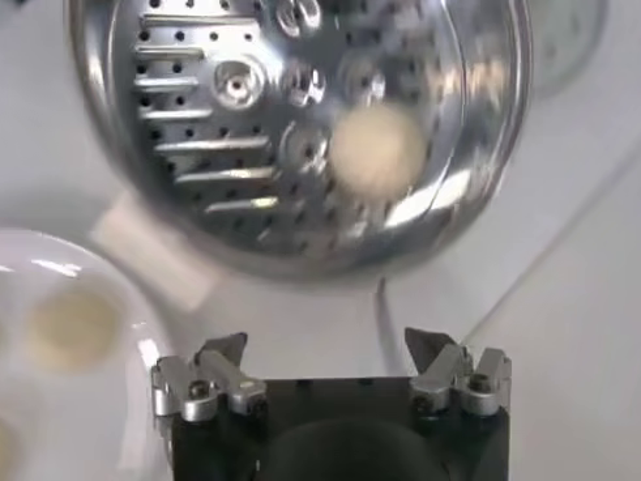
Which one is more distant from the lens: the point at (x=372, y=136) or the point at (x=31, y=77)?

the point at (x=31, y=77)

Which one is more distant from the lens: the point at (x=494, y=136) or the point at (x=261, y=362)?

the point at (x=261, y=362)

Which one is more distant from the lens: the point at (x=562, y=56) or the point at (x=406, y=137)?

the point at (x=562, y=56)

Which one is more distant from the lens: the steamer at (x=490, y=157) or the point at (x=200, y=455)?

the steamer at (x=490, y=157)

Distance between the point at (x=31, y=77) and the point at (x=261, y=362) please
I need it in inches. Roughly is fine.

about 15in

